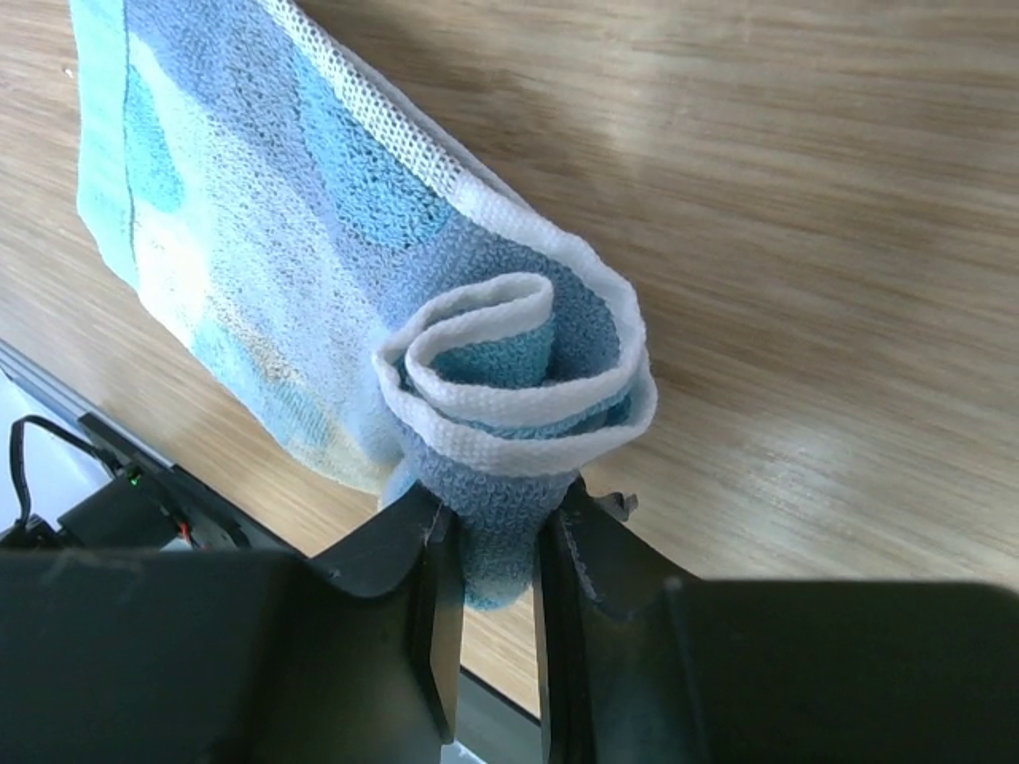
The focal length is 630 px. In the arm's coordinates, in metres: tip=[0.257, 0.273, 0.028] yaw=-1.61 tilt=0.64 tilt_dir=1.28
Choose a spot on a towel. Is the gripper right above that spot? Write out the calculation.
Towel: pixel (398, 279)
Going straight down, the gripper lands at: (537, 418)
Offset right in the picture ≈ -0.023 m
Offset up in the picture ≈ 0.043 m
Picture right, in the arm's axes = (cos(yaw), sin(yaw)) = (cos(-1.61), sin(-1.61)) = (-0.039, -0.999)
Picture up, in the arm's axes = (-sin(yaw), cos(yaw)) = (0.999, -0.039)
Move = offset right × picture right + offset up × picture up = -0.023 × (-0.039, -0.999) + 0.043 × (0.999, -0.039) = (0.044, 0.021) m
Goal = tip + move = (0.257, 0.273) + (0.044, 0.021) = (0.301, 0.294) m
Distance to move = √(0.044² + 0.021²) = 0.049 m
Lined up (within 0.02 m)? 0.049 ≥ 0.02, so no
